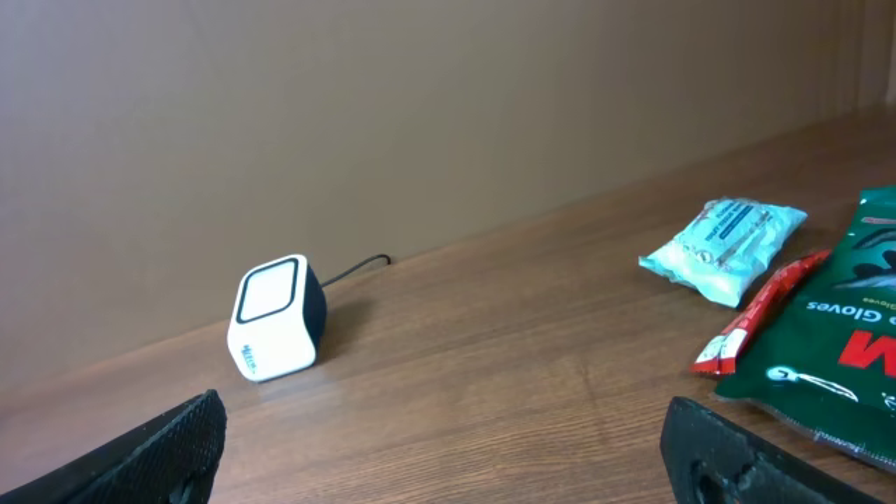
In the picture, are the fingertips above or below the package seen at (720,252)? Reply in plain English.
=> In the picture, the fingertips are below the package seen at (720,252).
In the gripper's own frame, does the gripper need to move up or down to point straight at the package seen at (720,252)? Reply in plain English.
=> To aim directly at the package seen at (720,252), the end effector must shift, in its own frame, down.
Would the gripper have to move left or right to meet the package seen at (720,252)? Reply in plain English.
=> In the photo, the package seen at (720,252) is found to the right of the gripper.
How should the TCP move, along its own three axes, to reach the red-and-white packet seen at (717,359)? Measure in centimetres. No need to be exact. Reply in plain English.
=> The hand-frame displacement from the fingertips to the red-and-white packet seen at (717,359) is 18 centimetres right, 11 centimetres down and 17 centimetres forward.
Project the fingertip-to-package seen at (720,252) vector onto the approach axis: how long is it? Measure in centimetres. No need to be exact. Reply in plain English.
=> The forward distance from the fingertips along the gripper's axis to the package seen at (720,252) is 27 centimetres.
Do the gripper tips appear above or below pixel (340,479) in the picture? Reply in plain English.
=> The gripper tips appear above pixel (340,479) in the picture.
